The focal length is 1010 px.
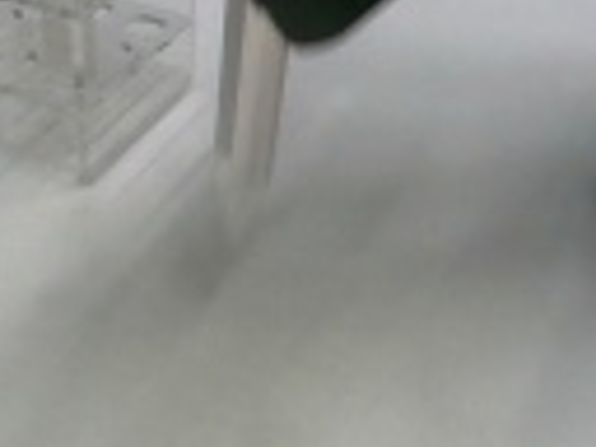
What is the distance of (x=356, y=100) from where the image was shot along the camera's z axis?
0.424 meters

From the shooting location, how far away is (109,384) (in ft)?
0.981

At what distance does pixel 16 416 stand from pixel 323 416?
0.281 feet

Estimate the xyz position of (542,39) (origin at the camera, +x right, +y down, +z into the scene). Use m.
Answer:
(0.116, -0.088, 0.476)

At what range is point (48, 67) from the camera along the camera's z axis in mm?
347

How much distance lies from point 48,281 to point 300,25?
144 mm

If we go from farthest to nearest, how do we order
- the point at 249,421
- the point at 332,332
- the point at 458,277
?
the point at 458,277 > the point at 332,332 > the point at 249,421

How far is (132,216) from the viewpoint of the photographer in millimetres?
356

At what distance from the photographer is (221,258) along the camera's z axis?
13.50 inches

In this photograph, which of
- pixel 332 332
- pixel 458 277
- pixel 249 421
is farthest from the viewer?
pixel 458 277

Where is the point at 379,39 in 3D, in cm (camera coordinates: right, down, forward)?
(3.8, -8.6, 46.5)

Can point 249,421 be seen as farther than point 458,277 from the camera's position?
No

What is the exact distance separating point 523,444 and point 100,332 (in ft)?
0.421

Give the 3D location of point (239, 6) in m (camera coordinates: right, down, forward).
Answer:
(-0.014, -0.051, 0.234)

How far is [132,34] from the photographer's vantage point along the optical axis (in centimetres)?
37.6

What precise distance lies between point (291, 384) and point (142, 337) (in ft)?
0.157

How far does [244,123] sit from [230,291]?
0.096 meters

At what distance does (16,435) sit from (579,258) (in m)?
0.194

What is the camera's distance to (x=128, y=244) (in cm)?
34.5

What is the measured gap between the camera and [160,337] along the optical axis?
0.314 meters

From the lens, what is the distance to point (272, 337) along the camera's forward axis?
1.042 ft

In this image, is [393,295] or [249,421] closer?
[249,421]
